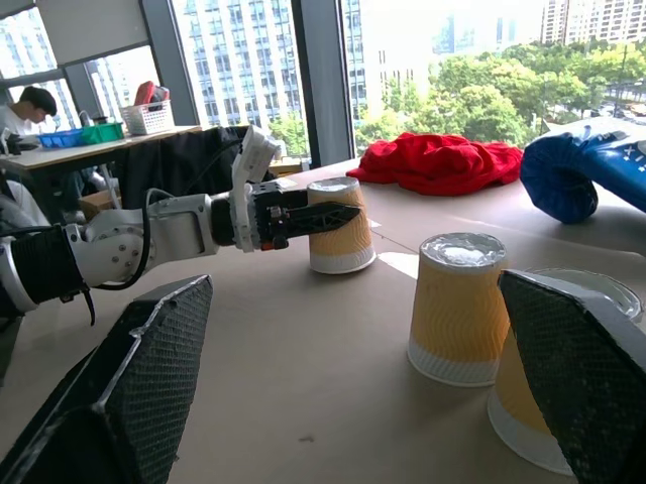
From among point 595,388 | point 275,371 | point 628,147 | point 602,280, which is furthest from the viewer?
point 628,147

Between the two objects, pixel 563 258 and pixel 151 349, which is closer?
pixel 151 349

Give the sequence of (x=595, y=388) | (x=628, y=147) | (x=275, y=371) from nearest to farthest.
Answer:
1. (x=595, y=388)
2. (x=275, y=371)
3. (x=628, y=147)

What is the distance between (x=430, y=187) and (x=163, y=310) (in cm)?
56.8

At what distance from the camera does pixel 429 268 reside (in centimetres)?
25.3

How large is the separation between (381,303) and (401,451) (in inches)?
5.94

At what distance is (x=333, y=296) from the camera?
0.38 metres

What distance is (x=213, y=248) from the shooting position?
0.39m

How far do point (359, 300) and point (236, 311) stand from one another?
0.374ft

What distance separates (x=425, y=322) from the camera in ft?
0.87

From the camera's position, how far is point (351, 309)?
356mm

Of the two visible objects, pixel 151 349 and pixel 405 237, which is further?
pixel 405 237

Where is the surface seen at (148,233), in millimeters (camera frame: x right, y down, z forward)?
(-148, -8, 356)

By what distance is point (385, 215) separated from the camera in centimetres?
55.5

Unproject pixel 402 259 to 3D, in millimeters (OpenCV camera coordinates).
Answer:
(91, 18, 424)

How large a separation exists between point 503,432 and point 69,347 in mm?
353

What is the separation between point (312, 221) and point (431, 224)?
19.3 centimetres

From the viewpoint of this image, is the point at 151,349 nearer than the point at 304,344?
Yes

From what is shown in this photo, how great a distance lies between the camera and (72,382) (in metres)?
0.06

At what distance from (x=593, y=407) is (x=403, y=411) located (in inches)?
7.60

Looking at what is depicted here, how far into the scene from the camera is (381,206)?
0.59 metres

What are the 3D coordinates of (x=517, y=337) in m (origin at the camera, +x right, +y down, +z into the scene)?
(0.048, 0.022, 0.094)

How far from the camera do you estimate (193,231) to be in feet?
1.23
